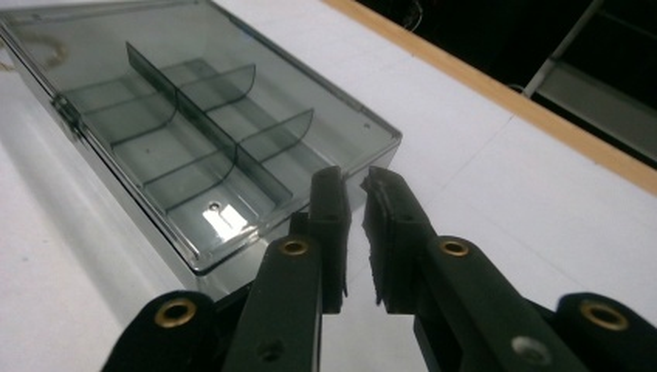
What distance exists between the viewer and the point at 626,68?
119.6cm

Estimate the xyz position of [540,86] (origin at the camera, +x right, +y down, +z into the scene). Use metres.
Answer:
(0.901, -0.420, 1.383)

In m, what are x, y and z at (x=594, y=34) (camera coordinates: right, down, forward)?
(0.981, -0.552, 1.204)

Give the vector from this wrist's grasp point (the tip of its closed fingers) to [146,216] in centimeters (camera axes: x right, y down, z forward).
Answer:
(-7.5, 0.7, 1.3)

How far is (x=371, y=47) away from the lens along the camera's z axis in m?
0.35

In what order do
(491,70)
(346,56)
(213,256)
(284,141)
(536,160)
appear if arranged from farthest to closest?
(491,70) → (346,56) → (536,160) → (284,141) → (213,256)

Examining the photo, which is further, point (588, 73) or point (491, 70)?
point (491, 70)

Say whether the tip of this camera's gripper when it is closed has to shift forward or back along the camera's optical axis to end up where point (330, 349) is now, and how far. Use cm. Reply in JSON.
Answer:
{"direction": "forward", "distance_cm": 3.6}

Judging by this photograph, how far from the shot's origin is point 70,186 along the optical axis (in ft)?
0.56

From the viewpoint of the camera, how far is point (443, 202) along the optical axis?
0.22 metres

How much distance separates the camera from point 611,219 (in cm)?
24.7

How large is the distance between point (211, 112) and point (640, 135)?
1.64 m

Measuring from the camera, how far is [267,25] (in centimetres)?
33.5

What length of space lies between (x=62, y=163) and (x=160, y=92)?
0.238ft

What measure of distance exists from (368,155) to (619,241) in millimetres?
205

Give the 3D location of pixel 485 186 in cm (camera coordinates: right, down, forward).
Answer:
(11.7, 0.0, 24.1)

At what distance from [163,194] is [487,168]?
226 mm

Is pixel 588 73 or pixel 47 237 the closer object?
pixel 47 237

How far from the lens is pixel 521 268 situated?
0.20 meters

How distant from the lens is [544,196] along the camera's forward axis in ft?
0.82

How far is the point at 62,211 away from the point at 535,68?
1.66 metres

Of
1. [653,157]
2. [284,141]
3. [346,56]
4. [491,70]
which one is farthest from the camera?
[491,70]

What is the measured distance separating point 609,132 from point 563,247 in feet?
4.86

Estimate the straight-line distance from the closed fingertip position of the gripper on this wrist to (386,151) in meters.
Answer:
0.07

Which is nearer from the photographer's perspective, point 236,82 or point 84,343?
point 84,343

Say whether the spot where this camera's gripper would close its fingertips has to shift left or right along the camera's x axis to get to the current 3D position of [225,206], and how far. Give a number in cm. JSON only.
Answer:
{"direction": "left", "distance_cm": 6.3}

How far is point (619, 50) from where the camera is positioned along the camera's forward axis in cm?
118.3
